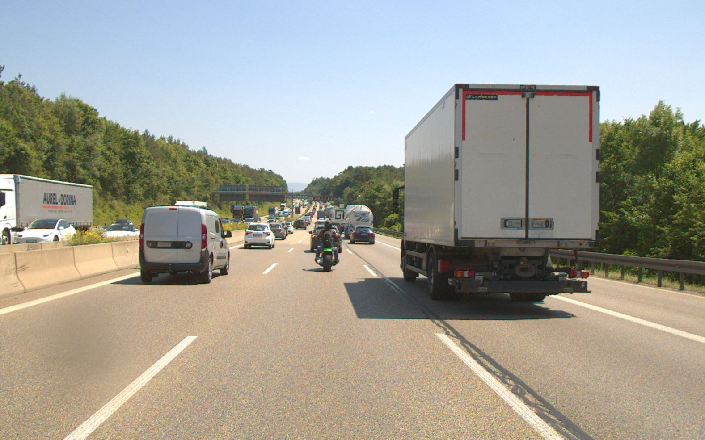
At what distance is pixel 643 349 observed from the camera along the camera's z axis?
30.4ft

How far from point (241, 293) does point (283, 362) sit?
311 inches

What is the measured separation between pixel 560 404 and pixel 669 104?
3489 centimetres

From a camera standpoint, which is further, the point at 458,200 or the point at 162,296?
the point at 162,296

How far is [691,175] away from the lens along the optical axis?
30590 millimetres

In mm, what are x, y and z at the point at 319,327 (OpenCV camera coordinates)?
(-493, 1532, 10784)

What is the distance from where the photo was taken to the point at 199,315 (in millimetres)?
11997

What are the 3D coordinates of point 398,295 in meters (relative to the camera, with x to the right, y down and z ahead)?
(1.03, 1.61, 16.10)

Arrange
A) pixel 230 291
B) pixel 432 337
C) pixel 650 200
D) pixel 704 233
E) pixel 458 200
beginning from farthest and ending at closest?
pixel 650 200, pixel 704 233, pixel 230 291, pixel 458 200, pixel 432 337

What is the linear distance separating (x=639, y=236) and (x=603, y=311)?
886 inches

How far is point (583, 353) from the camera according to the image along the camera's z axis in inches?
349

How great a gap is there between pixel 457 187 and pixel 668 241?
917 inches

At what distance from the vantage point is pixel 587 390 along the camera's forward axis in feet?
22.5

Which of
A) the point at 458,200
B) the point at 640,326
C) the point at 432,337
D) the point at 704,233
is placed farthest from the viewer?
the point at 704,233

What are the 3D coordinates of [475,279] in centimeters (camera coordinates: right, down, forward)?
(222, 103, 1304)

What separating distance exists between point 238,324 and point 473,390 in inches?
199

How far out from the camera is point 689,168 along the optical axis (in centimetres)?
3360

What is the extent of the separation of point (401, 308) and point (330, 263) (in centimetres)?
981

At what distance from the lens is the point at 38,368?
7507 mm

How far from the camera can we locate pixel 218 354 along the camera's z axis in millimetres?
8412

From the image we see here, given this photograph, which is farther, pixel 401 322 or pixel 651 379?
pixel 401 322

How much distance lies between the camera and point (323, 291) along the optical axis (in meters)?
16.9

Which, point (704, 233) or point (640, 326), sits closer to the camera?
point (640, 326)
